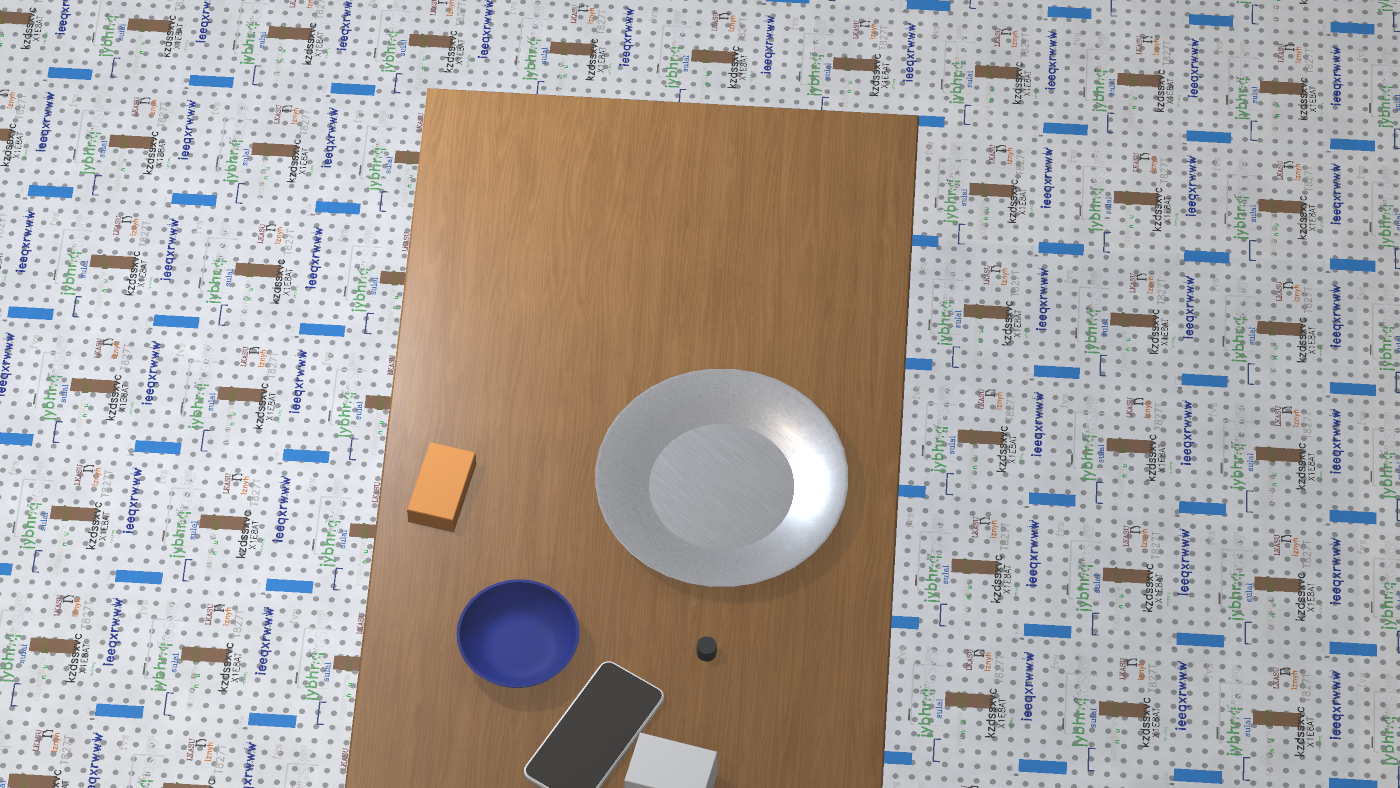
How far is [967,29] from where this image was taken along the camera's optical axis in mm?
5997

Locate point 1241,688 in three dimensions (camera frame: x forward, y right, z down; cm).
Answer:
(552.3, 60.8, 33.1)

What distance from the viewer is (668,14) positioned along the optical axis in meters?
6.01

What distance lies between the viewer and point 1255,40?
5.99 meters

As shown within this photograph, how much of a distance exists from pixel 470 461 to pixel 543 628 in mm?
194

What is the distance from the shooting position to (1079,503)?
5.65 metres

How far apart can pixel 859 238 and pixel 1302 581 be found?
835 millimetres

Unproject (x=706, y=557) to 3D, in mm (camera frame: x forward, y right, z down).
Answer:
(4854, 6, 161)

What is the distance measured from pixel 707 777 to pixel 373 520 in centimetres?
105.3

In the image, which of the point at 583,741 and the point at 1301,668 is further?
the point at 1301,668

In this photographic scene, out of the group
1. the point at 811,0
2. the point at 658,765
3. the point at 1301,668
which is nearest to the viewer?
the point at 658,765

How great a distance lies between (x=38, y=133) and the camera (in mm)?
5918

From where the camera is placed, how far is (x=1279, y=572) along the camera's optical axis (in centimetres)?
560.1

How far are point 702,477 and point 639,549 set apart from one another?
0.11 m

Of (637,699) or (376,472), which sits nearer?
(637,699)

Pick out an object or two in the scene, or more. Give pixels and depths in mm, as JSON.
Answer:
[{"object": "bowl", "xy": [518, 633], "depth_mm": 4814}, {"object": "phone", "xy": [595, 730], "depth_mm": 4754}]

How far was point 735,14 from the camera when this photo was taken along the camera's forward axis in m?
6.01

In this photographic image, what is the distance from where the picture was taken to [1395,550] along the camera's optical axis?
221.11 inches
